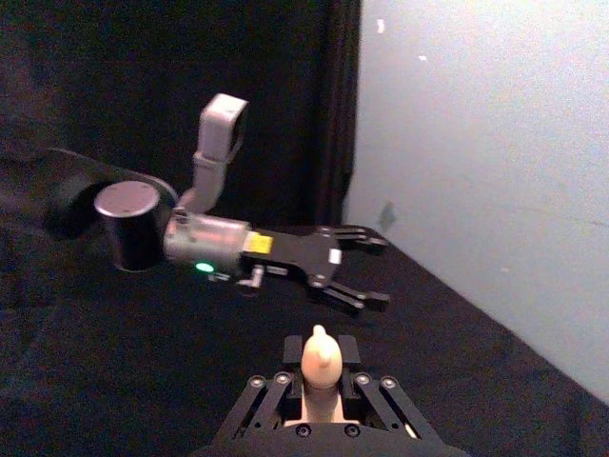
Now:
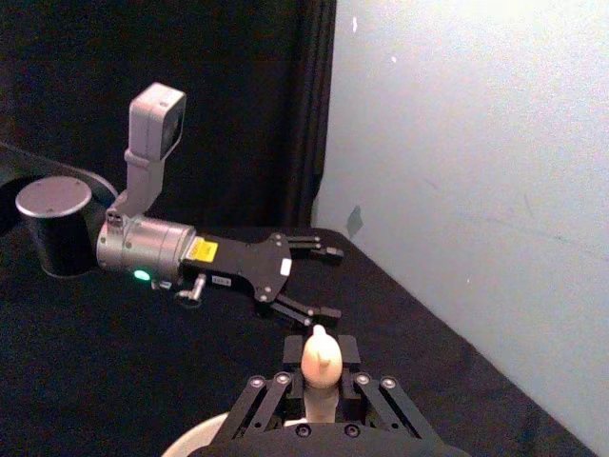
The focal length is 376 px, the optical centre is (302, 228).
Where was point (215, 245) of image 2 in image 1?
[269, 238]
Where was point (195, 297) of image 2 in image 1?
[255, 285]
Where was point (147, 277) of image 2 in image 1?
[211, 269]
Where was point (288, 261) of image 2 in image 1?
[337, 251]
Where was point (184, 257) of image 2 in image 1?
[243, 250]
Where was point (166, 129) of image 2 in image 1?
[230, 133]
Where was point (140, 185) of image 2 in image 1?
[207, 185]
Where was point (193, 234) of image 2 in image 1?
[249, 229]
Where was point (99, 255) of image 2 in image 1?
[167, 250]
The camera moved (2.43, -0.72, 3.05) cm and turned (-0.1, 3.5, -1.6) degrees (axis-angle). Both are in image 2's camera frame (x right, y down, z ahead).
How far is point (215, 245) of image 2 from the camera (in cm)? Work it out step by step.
Match in image 1: (269, 238)
Lens distortion: small
Without the rotation = (269, 238) rotated by (0.1, -3.5, 1.6) degrees = (245, 236)
Disparity in x = 245 - 215 = 30 px
Pixels from centre = 245 - 302 = -57 px
Depth = (focal length * move right - pixels from centre * move ahead) / disparity = (376 * 2.43 - (-57) * 3.05) / 30 = (913.68 - (-173.85)) / 30 = 1087.53 / 30 = 36.3 cm
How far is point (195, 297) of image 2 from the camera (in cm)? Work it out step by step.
Match in image 1: (255, 285)
Lens distortion: small
Without the rotation = (255, 285) rotated by (0.1, -3.5, 1.6) degrees = (230, 283)
Disparity in x = 230 - 195 = 35 px
Pixels from centre = 230 - 302 = -72 px
Depth = (focal length * move right - pixels from centre * move ahead) / disparity = (376 * 2.43 - (-72) * 3.05) / 35 = (913.68 - (-219.6)) / 35 = 1133.28 / 35 = 32.4 cm
